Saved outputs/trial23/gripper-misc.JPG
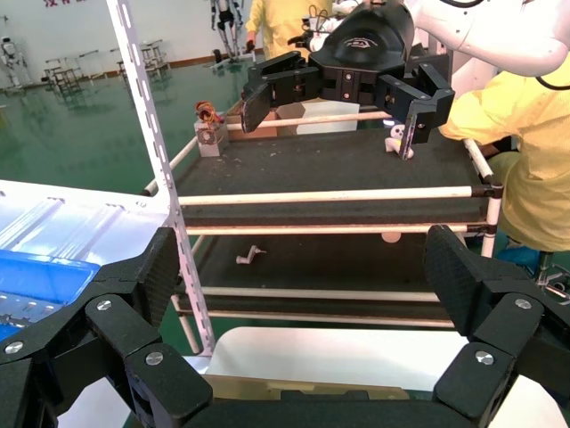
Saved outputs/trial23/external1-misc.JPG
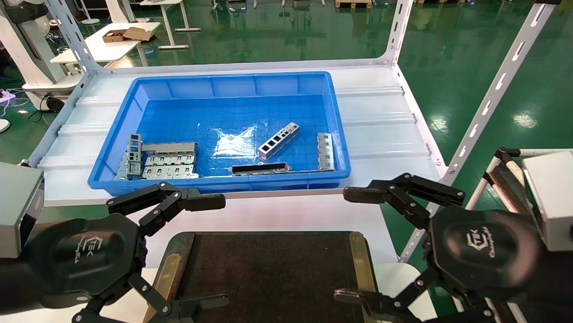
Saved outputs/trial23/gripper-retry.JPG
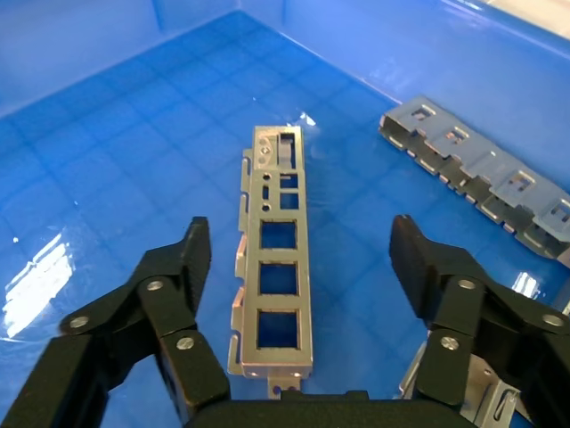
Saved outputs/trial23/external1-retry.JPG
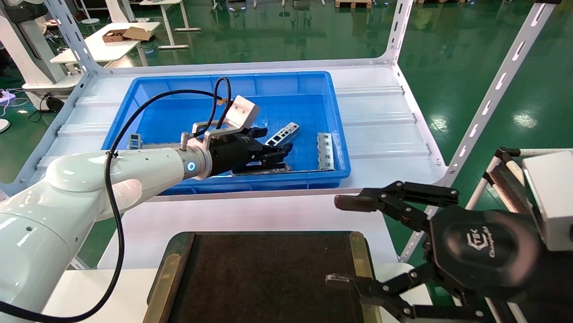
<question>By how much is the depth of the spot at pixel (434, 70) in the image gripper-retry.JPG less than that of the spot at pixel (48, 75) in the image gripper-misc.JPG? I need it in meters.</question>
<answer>5.74 m</answer>
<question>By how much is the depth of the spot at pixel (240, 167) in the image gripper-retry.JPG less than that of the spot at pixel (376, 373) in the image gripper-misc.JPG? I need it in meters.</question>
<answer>0.49 m</answer>
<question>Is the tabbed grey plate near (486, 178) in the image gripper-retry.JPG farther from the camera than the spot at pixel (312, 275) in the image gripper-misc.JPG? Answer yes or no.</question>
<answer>no</answer>
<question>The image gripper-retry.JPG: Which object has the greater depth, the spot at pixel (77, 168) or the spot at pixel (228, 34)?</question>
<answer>the spot at pixel (228, 34)</answer>
